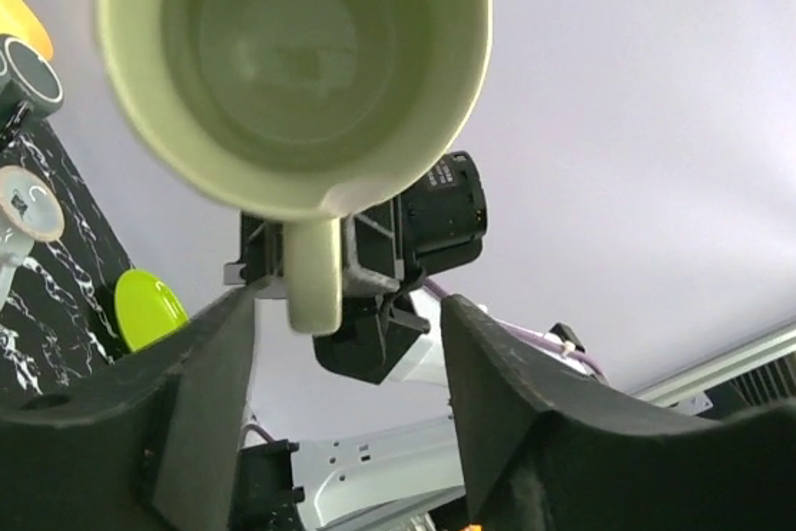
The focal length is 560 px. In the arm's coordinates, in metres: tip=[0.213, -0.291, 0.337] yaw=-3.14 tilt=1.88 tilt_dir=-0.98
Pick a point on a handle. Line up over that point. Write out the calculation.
Handle: pixel (312, 244)
Going straight down, the gripper lands at: (338, 312)
Error right in the picture ~ -0.019 m
Error up in the picture ~ 0.000 m
Picture right, in the arm's axes = (cos(yaw), sin(yaw)) = (cos(-3.14), sin(-3.14)) = (-1.000, -0.002)
Picture up, in the arm's axes = (-sin(yaw), cos(yaw)) = (0.002, -1.000)
Move = error right * picture right + error up * picture up = -0.019 * (-1.000, -0.002) + 0.000 * (0.002, -1.000) = (0.019, 0.000) m
New position = tip + move = (0.213, -0.291) + (0.019, 0.000) = (0.232, -0.291) m
Length of the move = sqrt(0.019**2 + 0.000**2) = 0.019 m
Already lined up (within 0.02 m)? 0.019 < 0.02, so yes
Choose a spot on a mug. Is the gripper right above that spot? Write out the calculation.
Mug: pixel (295, 49)
Going straight down, the gripper lands at: (338, 312)
Error right in the picture ~ -0.066 m
Error up in the picture ~ 0.017 m
Picture right, in the arm's axes = (cos(yaw), sin(yaw)) = (cos(-3.14), sin(-3.14)) = (-1.000, -0.002)
Picture up, in the arm's axes = (-sin(yaw), cos(yaw)) = (0.002, -1.000)
Move = error right * picture right + error up * picture up = -0.066 * (-1.000, -0.002) + 0.017 * (0.002, -1.000) = (0.066, -0.017) m
New position = tip + move = (0.213, -0.291) + (0.066, -0.017) = (0.279, -0.308) m
Length of the move = sqrt(0.066**2 + (-0.017)**2) = 0.068 m
Lined up (within 0.02 m)? 0.068 >= 0.02, so no
